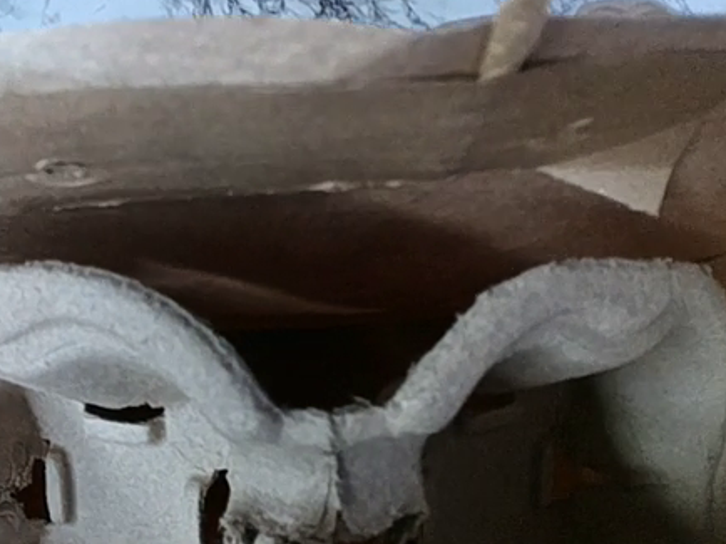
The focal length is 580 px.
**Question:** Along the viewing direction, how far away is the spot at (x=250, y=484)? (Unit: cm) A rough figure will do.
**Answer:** Approximately 7 cm.

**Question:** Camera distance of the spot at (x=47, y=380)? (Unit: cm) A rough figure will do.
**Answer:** Approximately 8 cm.

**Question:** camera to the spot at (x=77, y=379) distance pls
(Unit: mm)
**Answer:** Approximately 86 mm.

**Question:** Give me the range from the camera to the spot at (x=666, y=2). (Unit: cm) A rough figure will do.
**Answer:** Approximately 40 cm.

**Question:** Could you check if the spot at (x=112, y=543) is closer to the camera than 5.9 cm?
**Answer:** No.

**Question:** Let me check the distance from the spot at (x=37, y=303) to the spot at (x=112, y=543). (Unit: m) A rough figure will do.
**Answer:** Approximately 0.10 m.

